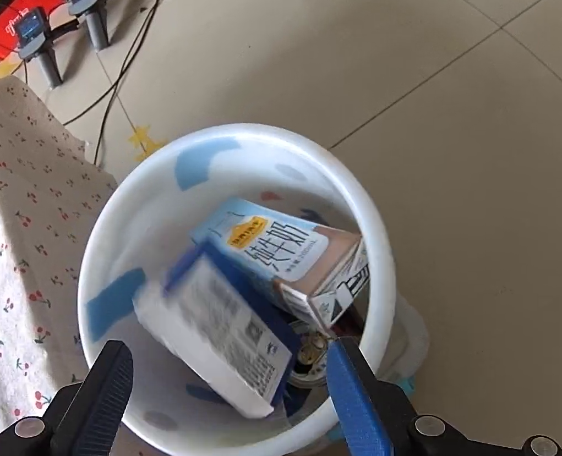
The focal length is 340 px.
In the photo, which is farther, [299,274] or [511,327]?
[511,327]

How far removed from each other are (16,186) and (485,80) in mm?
662

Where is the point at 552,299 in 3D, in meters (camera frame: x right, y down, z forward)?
(0.377, 0.093, 0.445)

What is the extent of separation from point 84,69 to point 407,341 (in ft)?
2.942

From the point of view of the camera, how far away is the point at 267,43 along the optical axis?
2.228 ft

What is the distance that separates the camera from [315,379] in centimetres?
27.6

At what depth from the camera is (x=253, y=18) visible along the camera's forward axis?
0.707 meters

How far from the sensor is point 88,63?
32.29 inches

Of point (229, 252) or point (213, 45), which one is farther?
point (213, 45)

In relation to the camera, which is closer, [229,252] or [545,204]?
[229,252]

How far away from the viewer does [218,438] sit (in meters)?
0.212

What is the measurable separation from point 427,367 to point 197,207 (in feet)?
1.193

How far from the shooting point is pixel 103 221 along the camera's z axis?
0.849 ft

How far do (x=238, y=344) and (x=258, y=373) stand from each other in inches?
0.87

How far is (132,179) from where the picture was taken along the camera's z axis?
25.9cm

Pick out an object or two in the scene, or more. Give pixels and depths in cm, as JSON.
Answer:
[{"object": "bin", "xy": [131, 208], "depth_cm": 26.8}, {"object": "milk carton", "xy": [280, 257], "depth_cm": 25.1}]

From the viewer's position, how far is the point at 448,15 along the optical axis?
59.7 cm

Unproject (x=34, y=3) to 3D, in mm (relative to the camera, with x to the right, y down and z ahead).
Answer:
(-731, -708, 902)
